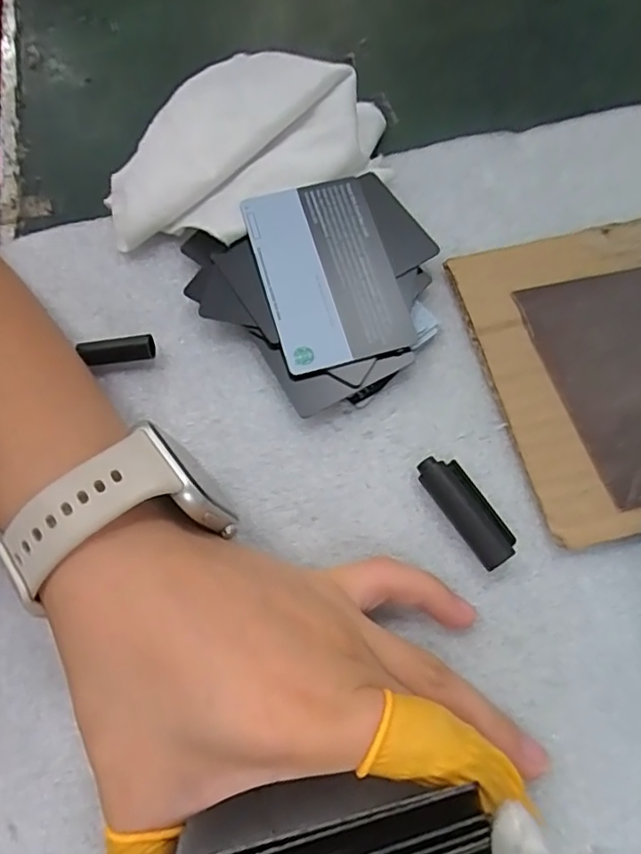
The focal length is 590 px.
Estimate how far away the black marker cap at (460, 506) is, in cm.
21.6
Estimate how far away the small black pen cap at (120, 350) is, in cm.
23.8
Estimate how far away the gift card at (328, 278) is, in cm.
24.3
